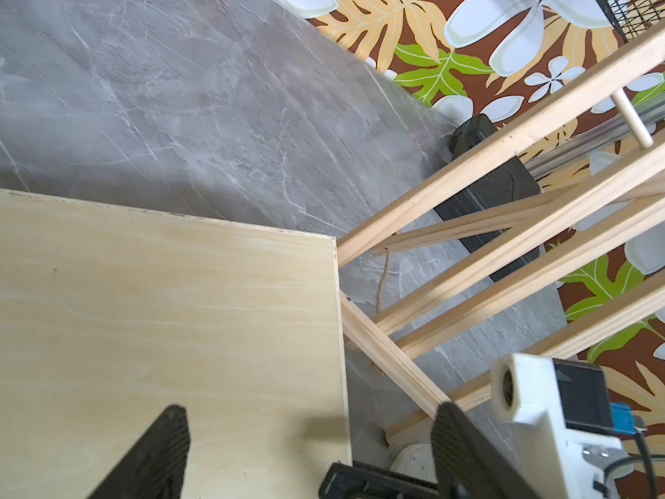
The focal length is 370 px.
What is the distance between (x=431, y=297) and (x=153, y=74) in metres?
0.309

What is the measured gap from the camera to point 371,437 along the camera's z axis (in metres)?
0.371

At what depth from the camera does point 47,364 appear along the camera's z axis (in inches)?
6.38

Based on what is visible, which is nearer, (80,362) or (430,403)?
(80,362)

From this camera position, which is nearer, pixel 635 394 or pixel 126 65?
pixel 126 65

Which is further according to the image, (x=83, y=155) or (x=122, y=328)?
(x=83, y=155)

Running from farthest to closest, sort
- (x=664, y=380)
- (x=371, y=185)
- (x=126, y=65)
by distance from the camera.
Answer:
(x=664, y=380), (x=371, y=185), (x=126, y=65)

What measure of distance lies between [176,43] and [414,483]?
0.400 m

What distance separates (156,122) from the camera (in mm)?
320

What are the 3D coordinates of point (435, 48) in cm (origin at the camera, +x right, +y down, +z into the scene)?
(17.3, -32.0, 61.9)

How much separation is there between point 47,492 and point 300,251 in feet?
0.513

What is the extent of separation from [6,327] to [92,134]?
0.176m

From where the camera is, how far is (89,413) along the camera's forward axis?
0.164m

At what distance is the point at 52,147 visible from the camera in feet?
0.852

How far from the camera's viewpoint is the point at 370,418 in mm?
378

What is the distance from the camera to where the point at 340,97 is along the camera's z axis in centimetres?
51.8

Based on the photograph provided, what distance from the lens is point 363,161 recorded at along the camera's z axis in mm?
503

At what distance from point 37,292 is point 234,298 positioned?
9.2 centimetres

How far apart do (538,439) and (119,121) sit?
0.351m

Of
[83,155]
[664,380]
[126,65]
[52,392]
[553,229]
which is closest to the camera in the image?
[52,392]

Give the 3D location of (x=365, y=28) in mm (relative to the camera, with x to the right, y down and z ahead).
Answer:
(52, -335, 581)

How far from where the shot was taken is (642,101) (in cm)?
75.1

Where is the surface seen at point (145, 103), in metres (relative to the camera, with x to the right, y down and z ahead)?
(-0.169, -0.124, 0.318)
